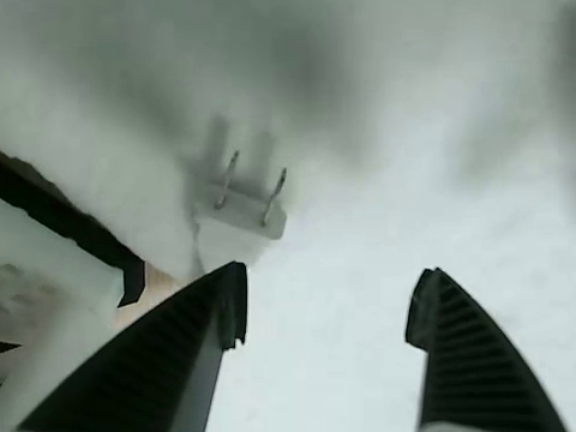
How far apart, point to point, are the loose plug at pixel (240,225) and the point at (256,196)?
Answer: 0.9 centimetres.
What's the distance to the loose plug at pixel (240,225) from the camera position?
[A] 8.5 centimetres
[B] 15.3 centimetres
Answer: B
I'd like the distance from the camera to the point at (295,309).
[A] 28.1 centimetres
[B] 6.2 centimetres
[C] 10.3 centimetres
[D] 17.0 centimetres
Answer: D
